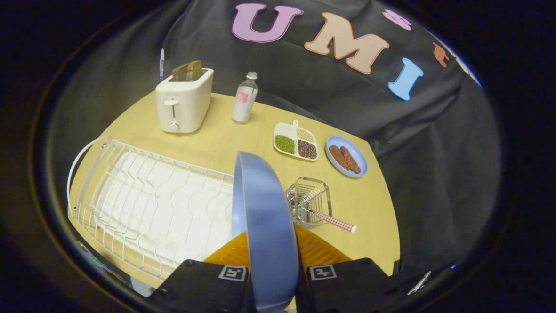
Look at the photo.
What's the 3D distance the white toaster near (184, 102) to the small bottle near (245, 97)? about 17.7 cm
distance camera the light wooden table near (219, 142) about 41.1 cm
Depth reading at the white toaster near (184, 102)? about 30.6 cm
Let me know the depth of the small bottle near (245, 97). about 41.7 cm
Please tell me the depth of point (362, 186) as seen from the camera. about 49.0 cm
